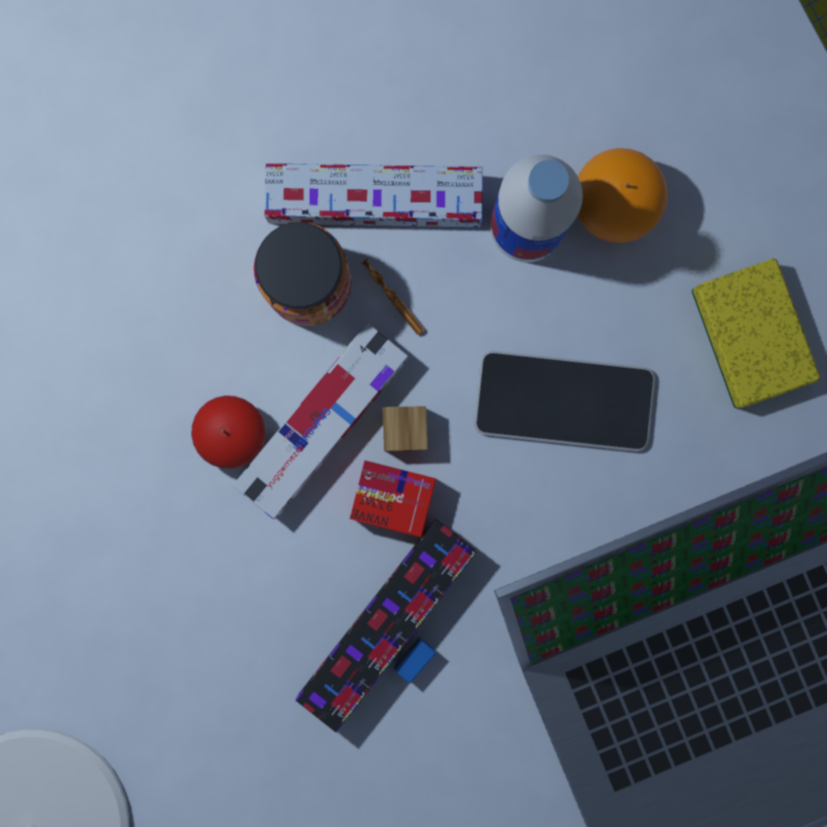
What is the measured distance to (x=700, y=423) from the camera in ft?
4.010

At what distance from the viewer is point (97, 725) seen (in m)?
1.210

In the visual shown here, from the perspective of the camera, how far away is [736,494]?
3.365 ft

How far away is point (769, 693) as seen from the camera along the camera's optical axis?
3.935 feet

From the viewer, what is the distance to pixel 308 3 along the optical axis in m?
1.237

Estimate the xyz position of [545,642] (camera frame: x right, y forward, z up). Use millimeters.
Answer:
(110, 1155, -192)

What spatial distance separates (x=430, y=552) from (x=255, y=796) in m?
0.266

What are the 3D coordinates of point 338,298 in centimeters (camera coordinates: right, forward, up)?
(-6.2, 115.3, 9.6)

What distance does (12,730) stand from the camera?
120.9cm

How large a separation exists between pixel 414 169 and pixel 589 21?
214mm

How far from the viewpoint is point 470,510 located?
47.97 inches

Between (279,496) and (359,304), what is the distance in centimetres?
18.5

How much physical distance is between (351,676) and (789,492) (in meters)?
0.396

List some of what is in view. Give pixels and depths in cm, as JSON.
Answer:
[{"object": "box", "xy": [373, 194], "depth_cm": 119.3}, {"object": "jar", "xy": [303, 273], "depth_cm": 111.7}]

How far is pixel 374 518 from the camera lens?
3.865 ft

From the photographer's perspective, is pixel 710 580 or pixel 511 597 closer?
pixel 511 597
